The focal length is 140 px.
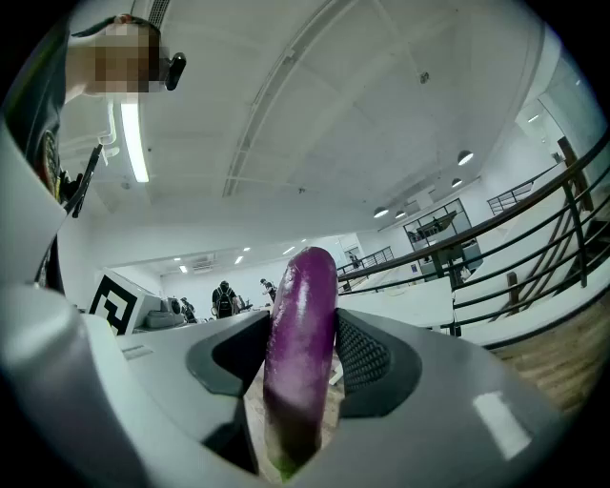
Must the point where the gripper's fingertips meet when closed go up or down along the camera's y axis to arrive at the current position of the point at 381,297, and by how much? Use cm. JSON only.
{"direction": "down", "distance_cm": 44.7}

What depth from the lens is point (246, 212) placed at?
3.422 meters

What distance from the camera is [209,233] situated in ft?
9.363

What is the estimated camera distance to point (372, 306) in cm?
106.7

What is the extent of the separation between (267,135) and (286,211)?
211.4cm

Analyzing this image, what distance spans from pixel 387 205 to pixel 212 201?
7931 mm

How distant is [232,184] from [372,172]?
4.400 m

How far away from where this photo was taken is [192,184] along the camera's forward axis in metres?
2.484

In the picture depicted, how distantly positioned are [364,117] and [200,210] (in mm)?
4209

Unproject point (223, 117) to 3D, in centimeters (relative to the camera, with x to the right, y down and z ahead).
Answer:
(-120.9, -187.9, 160.2)

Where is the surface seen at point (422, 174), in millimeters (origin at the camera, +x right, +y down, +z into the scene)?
(5399, -3061, 5108)

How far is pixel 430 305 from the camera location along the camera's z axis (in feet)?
2.115

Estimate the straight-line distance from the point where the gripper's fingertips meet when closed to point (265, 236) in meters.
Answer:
3.665

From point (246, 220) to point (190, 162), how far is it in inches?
69.91

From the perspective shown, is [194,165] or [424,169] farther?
[424,169]

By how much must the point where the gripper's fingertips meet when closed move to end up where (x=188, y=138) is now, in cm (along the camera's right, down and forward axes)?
(-185.8, -172.8, 154.6)

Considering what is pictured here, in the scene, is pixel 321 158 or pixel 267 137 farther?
pixel 321 158

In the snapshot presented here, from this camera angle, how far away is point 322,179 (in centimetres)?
422.8

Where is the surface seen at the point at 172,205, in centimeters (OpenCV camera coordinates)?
(-288.5, -80.8, 246.3)

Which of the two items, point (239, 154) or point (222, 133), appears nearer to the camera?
point (222, 133)

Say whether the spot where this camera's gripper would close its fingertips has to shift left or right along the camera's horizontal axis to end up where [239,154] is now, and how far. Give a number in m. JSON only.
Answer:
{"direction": "left", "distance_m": 1.177}

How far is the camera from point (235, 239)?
3181 millimetres

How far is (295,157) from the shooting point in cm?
302.7

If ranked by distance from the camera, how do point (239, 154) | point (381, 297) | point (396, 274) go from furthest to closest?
1. point (396, 274)
2. point (239, 154)
3. point (381, 297)

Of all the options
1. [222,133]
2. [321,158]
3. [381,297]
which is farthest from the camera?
[321,158]

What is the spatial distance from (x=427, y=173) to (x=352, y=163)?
4514 millimetres

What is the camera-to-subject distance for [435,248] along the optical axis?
96.0cm
